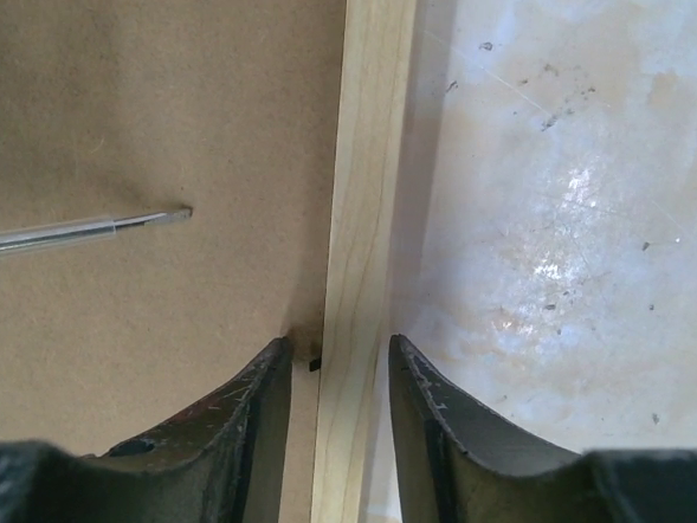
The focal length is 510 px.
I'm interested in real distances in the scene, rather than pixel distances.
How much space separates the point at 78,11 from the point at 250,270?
80 millimetres

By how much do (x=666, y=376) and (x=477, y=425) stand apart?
0.095 m

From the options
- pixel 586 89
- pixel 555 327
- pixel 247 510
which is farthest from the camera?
pixel 555 327

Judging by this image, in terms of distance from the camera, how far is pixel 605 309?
140 mm

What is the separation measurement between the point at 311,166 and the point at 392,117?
0.026 metres

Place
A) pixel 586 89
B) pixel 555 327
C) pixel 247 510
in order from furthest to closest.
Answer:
pixel 555 327, pixel 586 89, pixel 247 510

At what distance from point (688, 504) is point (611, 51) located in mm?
117

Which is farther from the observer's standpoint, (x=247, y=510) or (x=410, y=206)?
(x=410, y=206)

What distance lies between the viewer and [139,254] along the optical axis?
0.497ft

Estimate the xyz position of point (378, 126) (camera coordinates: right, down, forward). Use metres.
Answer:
(0.007, -0.033, 0.125)

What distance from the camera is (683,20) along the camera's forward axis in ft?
0.381

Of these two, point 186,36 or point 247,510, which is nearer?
point 247,510

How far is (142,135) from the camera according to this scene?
0.140m

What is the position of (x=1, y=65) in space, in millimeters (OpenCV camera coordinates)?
(-94, -53, 139)

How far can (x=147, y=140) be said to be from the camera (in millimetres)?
140

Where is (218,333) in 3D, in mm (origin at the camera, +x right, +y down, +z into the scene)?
(-40, 22, 157)

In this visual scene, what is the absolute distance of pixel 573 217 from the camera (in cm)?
13.4

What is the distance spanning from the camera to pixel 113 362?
0.166m

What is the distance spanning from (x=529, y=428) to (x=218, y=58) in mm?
139

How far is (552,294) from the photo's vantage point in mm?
141

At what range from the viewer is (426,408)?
8.9 cm

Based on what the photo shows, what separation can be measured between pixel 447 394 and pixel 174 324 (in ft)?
0.312
